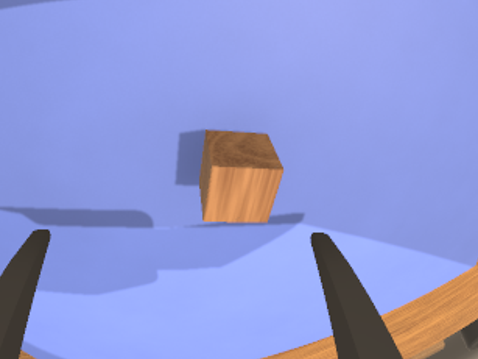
Find the distance between the block @ (x=239, y=177) and the camera. Reply in plain English.

I'd estimate 97 millimeters.

Distance of point (x=167, y=30) from the lens? Reply in plain English.

About 87 millimeters.

Point (x=248, y=275) nearer to the lens than point (x=148, y=171)?

No.

Say which is nearer to the lens: point (x=326, y=221) or point (x=410, y=342). Reply in plain English.

Point (x=326, y=221) is nearer the lens.

Taking depth into account, what's the distance between the block @ (x=239, y=177) and point (x=248, y=275)? Reply in plain English.

About 83 millimeters, straight-line.

Looking at this photo, what's the depth of point (x=102, y=300)? Reply in plain English.

About 162 millimeters from the camera.

